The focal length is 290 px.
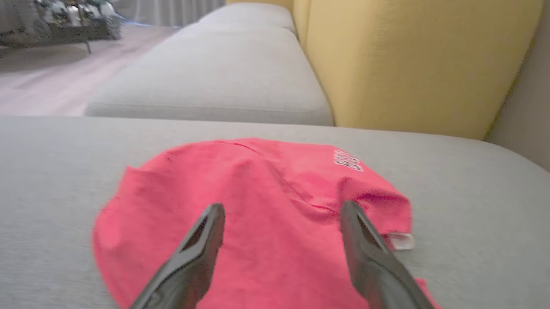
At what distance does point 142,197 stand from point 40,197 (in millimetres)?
157

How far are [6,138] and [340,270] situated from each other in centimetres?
45.1

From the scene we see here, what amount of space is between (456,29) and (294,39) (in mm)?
850

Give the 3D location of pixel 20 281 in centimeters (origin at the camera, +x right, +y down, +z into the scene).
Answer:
(-18.7, 9.3, 20.8)

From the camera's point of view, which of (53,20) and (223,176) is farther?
(53,20)

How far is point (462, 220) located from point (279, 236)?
20.1 centimetres

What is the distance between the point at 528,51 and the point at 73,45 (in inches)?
113.98

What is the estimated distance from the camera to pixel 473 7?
46.9 centimetres

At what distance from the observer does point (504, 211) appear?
1.002 feet

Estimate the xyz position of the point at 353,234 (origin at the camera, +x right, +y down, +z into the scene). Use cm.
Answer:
(2.3, 2.4, 8.6)

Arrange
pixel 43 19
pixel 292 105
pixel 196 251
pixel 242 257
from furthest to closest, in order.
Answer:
pixel 43 19 → pixel 292 105 → pixel 242 257 → pixel 196 251

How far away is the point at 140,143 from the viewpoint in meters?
0.38

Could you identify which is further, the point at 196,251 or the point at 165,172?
the point at 165,172

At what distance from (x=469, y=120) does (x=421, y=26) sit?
0.712ft

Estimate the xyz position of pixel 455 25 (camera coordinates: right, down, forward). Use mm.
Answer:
(300, -214, 484)

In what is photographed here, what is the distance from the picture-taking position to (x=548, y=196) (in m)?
0.34

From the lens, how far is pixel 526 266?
241 millimetres

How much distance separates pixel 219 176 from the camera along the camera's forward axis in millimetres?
224

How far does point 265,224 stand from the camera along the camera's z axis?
0.21 m

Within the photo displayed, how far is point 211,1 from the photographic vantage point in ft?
10.62

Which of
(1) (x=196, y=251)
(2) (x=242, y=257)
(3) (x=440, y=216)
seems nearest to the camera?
(1) (x=196, y=251)

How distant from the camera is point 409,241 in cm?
25.3

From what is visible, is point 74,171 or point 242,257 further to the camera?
point 74,171
